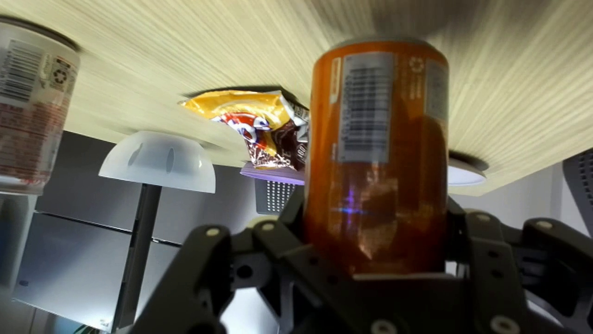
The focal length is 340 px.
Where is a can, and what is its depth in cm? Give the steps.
Pixel: (375, 211)
Edges: (308, 156), (447, 159)
Size in pixels = √((447 - 308)² + (159 - 156)²) = 139 px
Actual size ≈ 5.2 cm
Depth = focal length × actual size / size in pixels = 340 × 5.2 / 139 = 12.7 cm
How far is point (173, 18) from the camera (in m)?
0.164
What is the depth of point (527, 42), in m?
0.139
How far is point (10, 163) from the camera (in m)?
0.194
